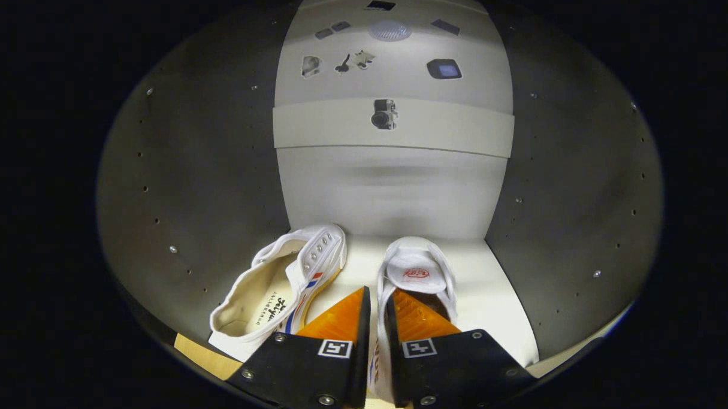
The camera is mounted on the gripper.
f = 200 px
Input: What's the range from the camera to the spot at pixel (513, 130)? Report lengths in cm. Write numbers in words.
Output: Twenty centimetres
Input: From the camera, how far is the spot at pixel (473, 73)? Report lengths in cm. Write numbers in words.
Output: Eighteen centimetres
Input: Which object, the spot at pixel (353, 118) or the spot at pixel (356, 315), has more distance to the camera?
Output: The spot at pixel (353, 118)
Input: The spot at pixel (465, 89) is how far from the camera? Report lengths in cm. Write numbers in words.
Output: Twenty centimetres
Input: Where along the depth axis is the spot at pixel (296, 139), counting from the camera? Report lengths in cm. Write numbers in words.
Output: Twenty-seven centimetres
